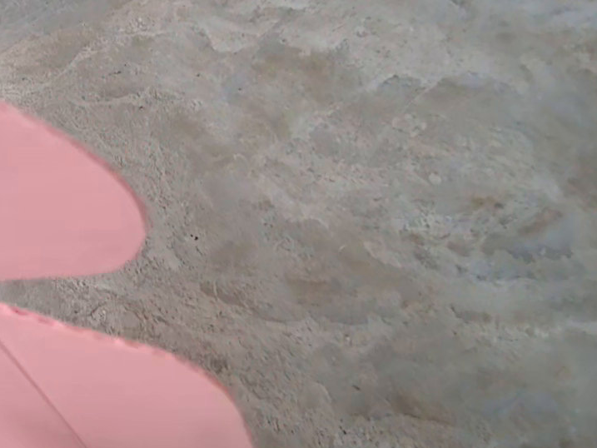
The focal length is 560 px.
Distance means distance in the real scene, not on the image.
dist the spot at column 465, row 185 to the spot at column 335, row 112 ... 7 cm.
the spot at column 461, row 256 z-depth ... 28 cm.
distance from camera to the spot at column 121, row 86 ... 33 cm.
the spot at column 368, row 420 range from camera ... 24 cm.
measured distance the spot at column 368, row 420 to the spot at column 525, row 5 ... 22 cm.
